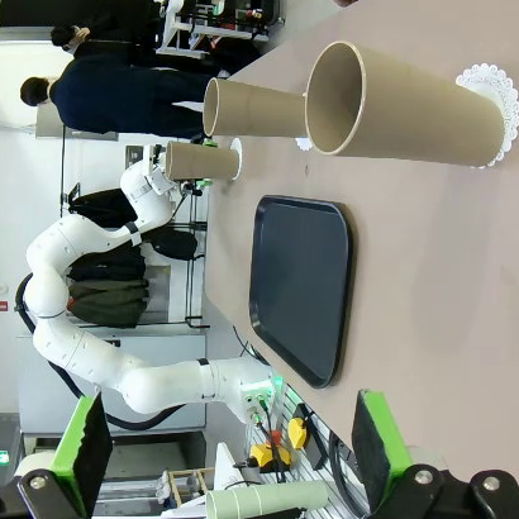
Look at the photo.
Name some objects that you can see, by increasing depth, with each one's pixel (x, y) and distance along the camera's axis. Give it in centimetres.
- brown cardboard cup: [418, 118], 28.6 cm
- brown cardboard cup: [231, 108], 60.1 cm
- black tray: [303, 251], 70.3 cm
- brown cardboard cup: [185, 161], 99.4 cm
- dark jacket: [109, 209], 400.2 cm
- dark jacket: [108, 303], 422.0 cm
- dark jacket: [125, 262], 422.3 cm

